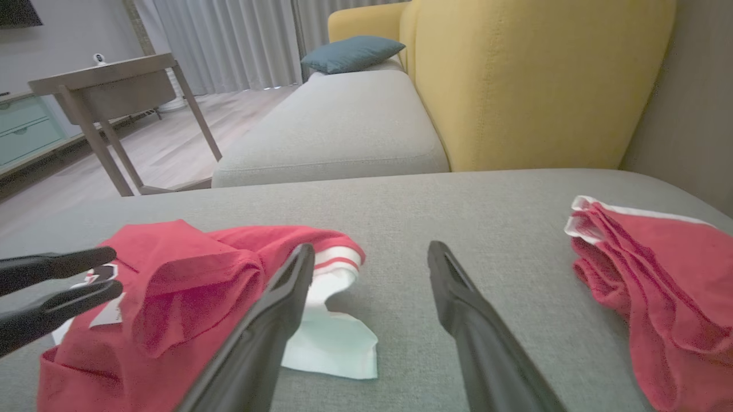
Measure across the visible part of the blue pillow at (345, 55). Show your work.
Actual size ≈ 53.3 cm
Endpoints: (309, 66), (398, 41)
Size in pixels = √((398 - 309)² + (66 - 41)²) = 92 px
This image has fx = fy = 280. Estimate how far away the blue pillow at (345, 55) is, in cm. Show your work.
Distance from the camera = focal length · actual size / size in pixels = 280 · 53.3 / 92 = 162.2 cm
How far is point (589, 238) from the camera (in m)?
0.21
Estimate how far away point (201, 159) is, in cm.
169.1
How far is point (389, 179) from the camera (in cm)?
44.2
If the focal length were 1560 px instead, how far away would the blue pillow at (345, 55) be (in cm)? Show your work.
Distance from the camera = focal length · actual size / size in pixels = 1560 · 53.3 / 92 = 903.8 cm
